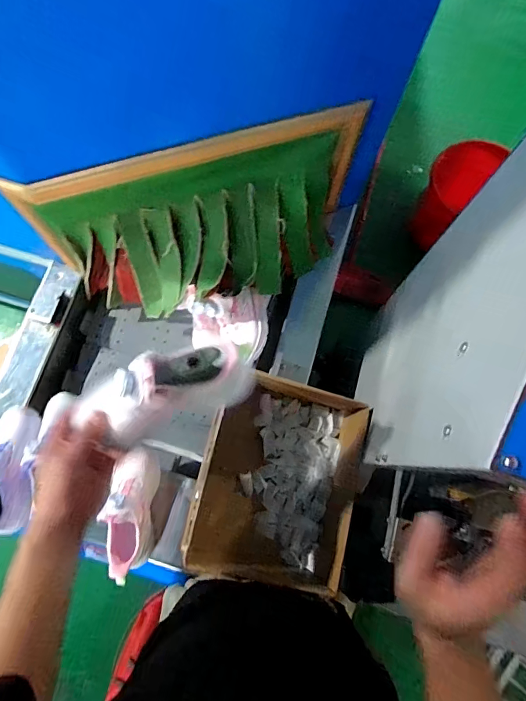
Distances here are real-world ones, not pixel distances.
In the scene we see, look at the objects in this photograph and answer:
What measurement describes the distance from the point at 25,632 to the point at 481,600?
0.421 metres

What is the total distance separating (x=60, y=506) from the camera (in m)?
0.426

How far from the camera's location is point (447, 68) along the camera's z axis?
6.189 feet

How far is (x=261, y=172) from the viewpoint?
28.23 inches

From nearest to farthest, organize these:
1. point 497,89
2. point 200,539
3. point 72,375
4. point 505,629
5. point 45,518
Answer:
1. point 45,518
2. point 200,539
3. point 72,375
4. point 505,629
5. point 497,89

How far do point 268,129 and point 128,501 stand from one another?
2.137ft

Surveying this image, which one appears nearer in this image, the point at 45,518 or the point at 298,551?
the point at 45,518

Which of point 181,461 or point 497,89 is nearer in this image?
point 181,461

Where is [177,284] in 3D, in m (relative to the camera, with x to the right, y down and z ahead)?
(-0.165, -0.127, 0.785)

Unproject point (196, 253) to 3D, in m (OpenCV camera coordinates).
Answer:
(-0.125, -0.182, 0.769)

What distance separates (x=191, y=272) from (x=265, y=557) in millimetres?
537

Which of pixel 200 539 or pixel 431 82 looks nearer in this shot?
pixel 200 539

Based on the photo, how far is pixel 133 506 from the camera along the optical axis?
2.165ft

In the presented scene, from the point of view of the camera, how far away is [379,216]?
5.971 feet

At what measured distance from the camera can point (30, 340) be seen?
809mm

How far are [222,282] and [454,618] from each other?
0.613 metres

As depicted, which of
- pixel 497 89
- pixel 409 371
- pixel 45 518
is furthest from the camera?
pixel 497 89

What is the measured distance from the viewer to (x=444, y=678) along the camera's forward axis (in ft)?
1.267

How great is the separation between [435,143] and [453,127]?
9.2 centimetres

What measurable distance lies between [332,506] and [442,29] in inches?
84.29

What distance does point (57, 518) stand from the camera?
423 mm

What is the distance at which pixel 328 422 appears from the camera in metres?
0.789

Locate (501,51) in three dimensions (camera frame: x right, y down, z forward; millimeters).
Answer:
(985, -1236, 1758)
